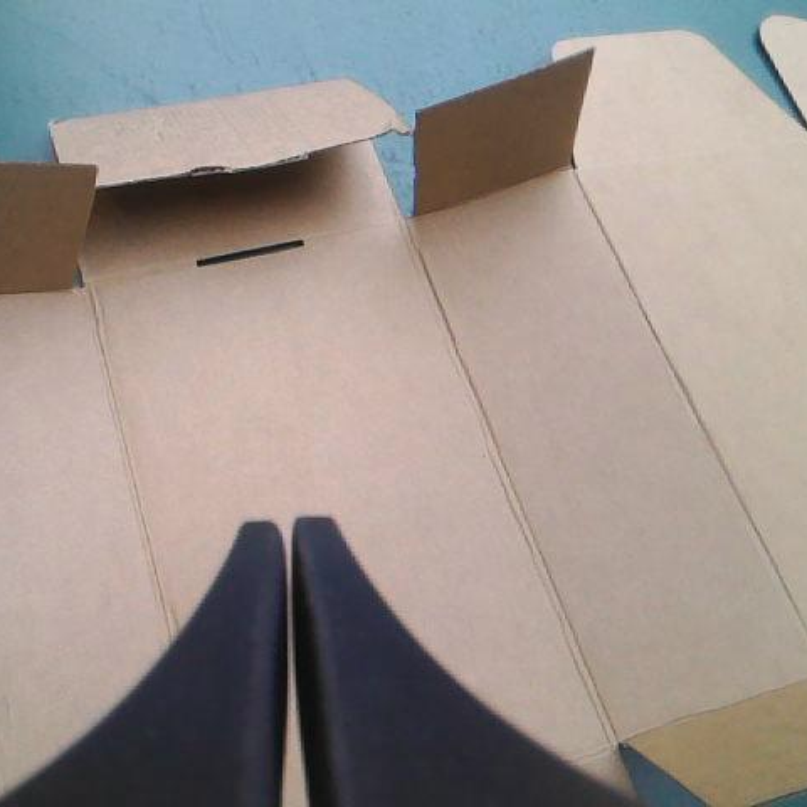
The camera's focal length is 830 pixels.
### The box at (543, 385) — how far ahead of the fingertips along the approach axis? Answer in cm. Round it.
Roughly 30 cm.

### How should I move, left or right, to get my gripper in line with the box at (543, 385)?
Right.

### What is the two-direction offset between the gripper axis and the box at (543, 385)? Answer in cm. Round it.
Right: 14 cm, then down: 9 cm.

